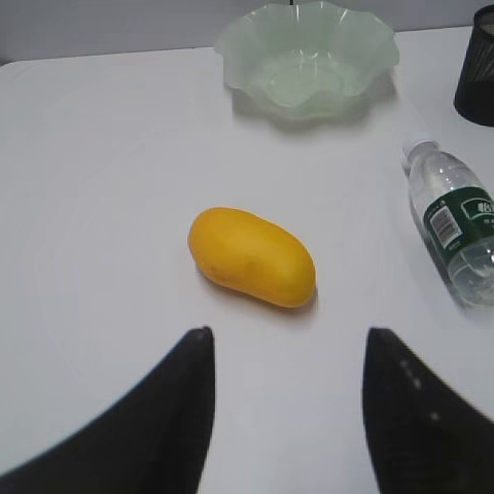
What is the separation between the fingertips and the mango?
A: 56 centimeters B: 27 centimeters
B
